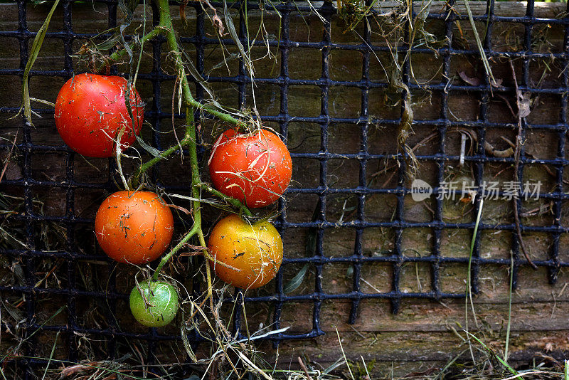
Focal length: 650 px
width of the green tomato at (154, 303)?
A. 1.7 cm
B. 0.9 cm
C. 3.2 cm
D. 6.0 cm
C. 3.2 cm
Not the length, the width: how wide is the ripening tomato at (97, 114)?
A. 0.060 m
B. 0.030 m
A. 0.060 m
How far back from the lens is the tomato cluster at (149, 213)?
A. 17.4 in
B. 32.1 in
A. 17.4 in
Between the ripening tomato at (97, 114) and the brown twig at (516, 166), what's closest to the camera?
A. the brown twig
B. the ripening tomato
B. the ripening tomato
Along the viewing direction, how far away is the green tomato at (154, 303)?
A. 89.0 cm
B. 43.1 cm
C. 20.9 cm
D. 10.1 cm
B. 43.1 cm
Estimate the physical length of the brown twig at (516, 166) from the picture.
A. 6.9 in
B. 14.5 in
A. 6.9 in
